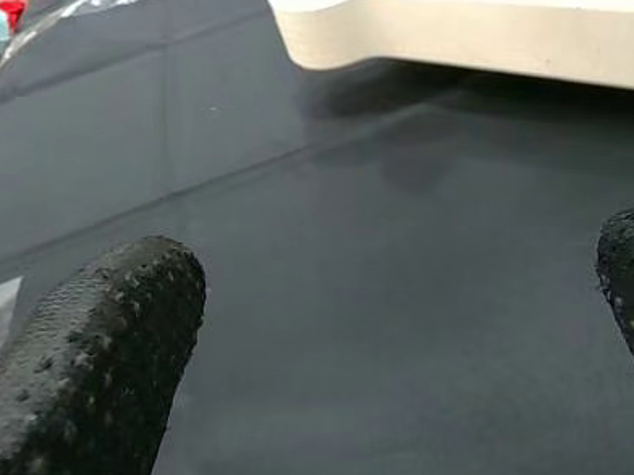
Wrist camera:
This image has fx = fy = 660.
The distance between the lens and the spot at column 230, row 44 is 41.1 centimeters.
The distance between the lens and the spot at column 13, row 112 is 43.3 centimeters.
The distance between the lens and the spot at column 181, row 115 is 35.7 centimeters.
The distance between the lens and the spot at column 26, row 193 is 34.7 centimeters.
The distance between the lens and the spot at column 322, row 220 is 25.5 centimeters.
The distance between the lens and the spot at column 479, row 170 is 24.8 centimeters.
